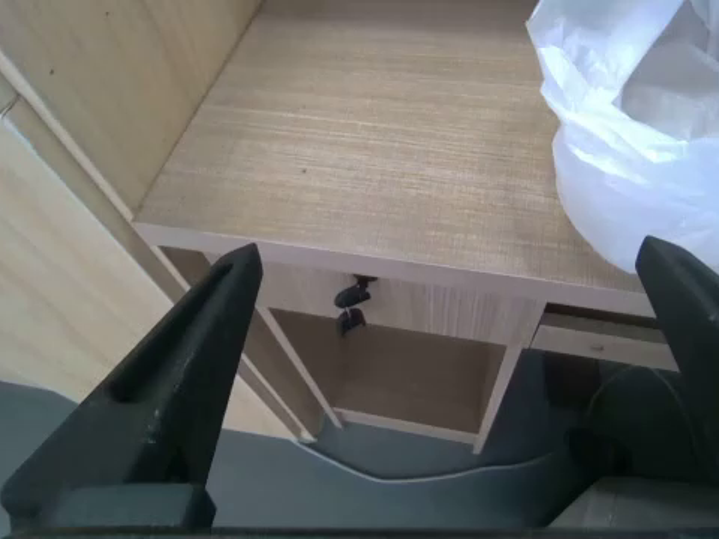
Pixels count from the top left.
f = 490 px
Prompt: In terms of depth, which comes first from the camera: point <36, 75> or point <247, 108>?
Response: point <36, 75>

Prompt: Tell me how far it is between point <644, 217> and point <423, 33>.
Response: about 11 inches

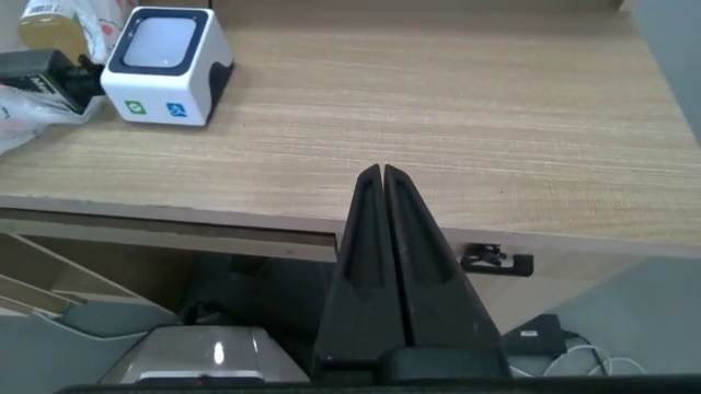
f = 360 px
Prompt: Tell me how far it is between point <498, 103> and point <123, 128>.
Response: about 15 inches

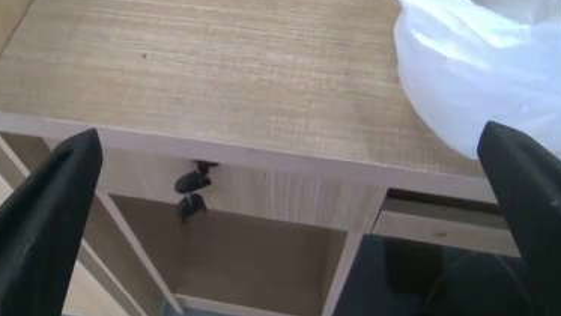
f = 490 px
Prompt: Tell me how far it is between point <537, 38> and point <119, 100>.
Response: about 9 inches

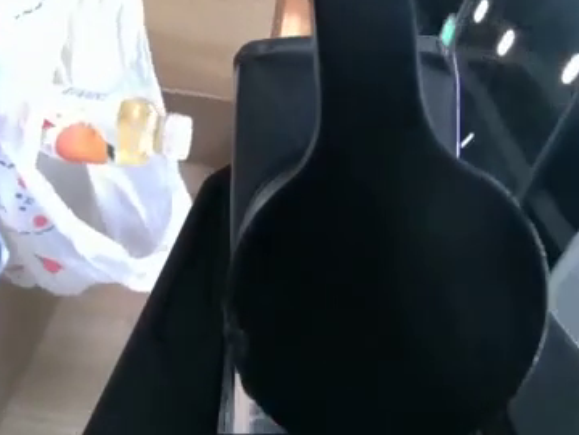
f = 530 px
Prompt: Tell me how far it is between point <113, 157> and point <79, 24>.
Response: about 7 inches

